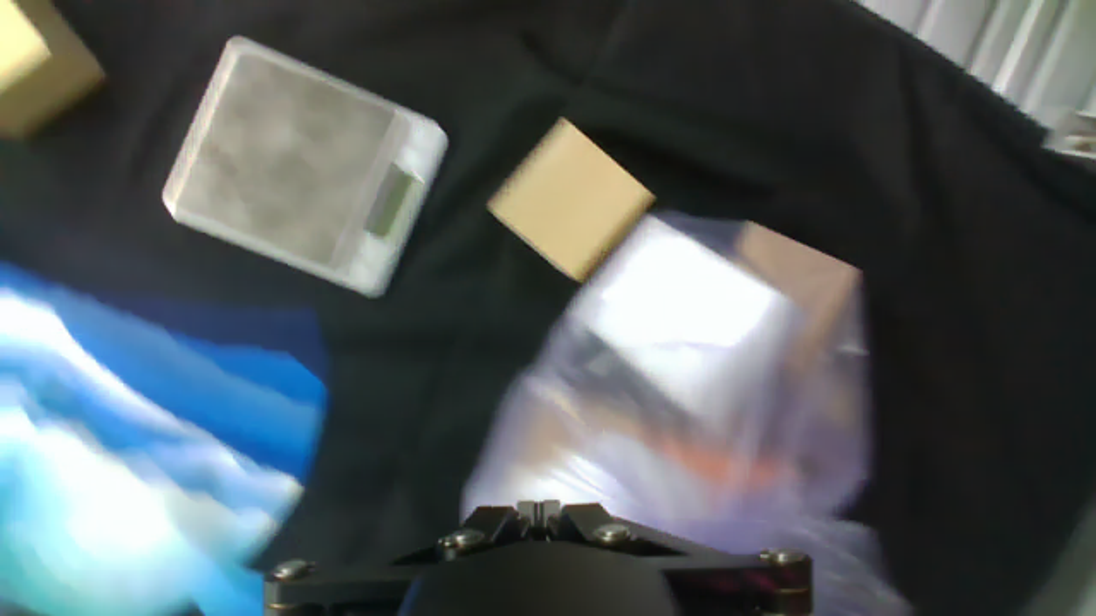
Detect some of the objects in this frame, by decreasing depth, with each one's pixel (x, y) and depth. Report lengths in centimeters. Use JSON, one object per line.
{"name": "blue plastic bag", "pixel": [144, 466], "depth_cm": 44.7}
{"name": "white digital scale", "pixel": [281, 158], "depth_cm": 43.4}
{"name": "brown cardboard box", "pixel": [571, 202], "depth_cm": 40.0}
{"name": "brown cardboard box", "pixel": [45, 69], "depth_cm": 39.2}
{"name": "brown cardboard box", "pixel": [821, 284], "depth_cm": 38.8}
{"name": "clear plastic bag", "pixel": [684, 392], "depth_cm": 34.9}

